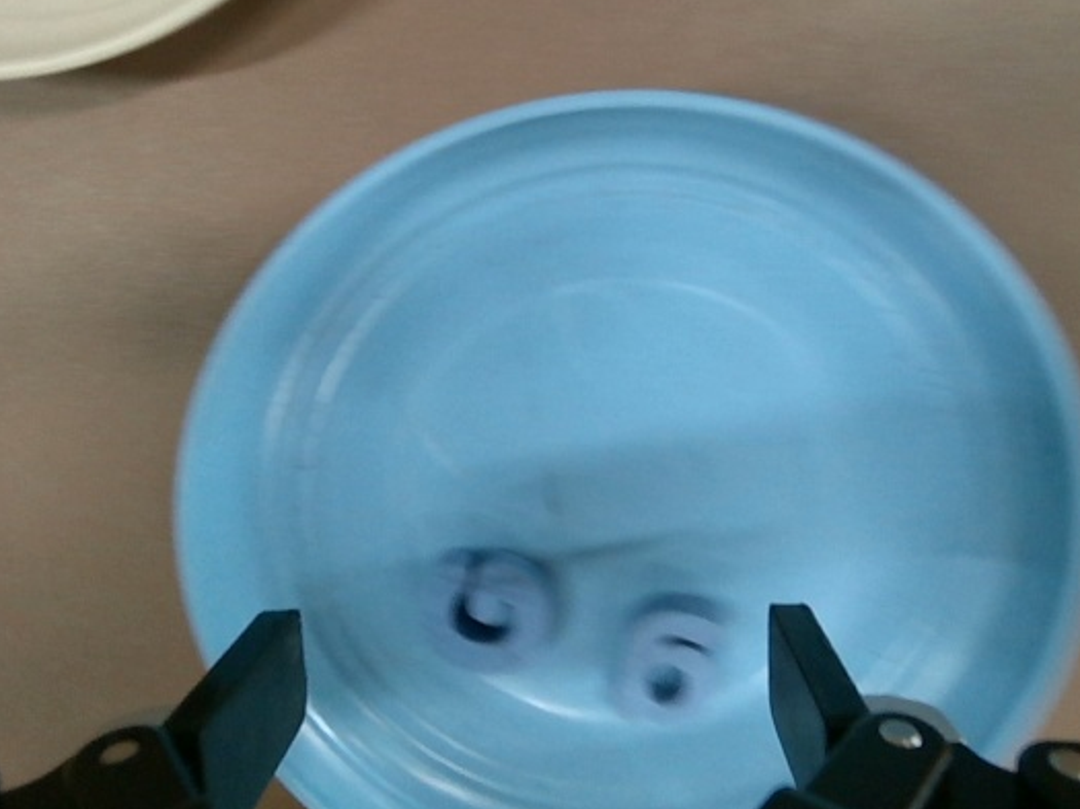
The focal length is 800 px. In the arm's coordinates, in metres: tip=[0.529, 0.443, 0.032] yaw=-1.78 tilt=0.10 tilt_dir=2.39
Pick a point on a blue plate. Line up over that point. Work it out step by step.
Blue plate: pixel (663, 359)
Spot straight below the gripper: (550, 550)
Gap right in the picture ≈ 0.028 m
Gap up in the picture ≈ 0.048 m
Picture right, in the arm's axes = (cos(yaw), sin(yaw)) = (cos(-1.78), sin(-1.78)) = (-0.208, -0.978)
Picture up, in the arm's axes = (-sin(yaw), cos(yaw)) = (0.978, -0.208)
Move = gap right * picture right + gap up * picture up = 0.028 * (-0.208, -0.978) + 0.048 * (0.978, -0.208) = (0.041, -0.037) m
Goal = tip + move = (0.529, 0.443) + (0.041, -0.037) = (0.570, 0.406) m
Distance to move = sqrt(0.041^2 + (-0.037)^2) = 0.055 m
Lined up to begin with (within 0.02 m)? 0.055 >= 0.02, so no
